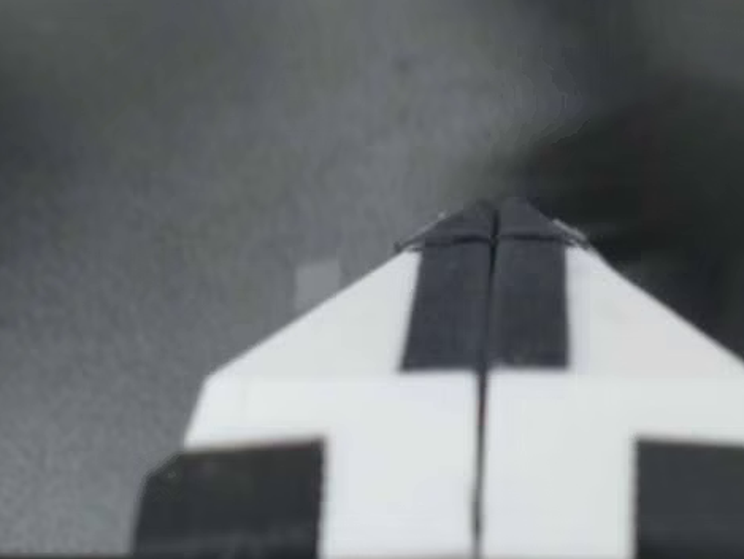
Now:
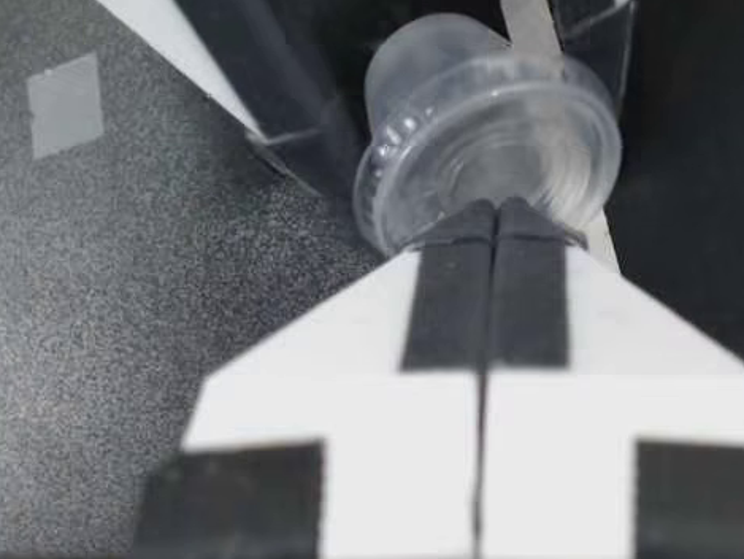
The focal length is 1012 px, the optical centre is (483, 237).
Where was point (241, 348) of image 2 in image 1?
hidden
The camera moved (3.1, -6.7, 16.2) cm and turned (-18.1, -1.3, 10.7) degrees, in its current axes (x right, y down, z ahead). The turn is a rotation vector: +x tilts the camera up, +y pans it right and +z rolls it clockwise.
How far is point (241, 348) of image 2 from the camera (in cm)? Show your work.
Match in image 1: hidden, so can't triangulate
Depth ≈ 20.2 cm
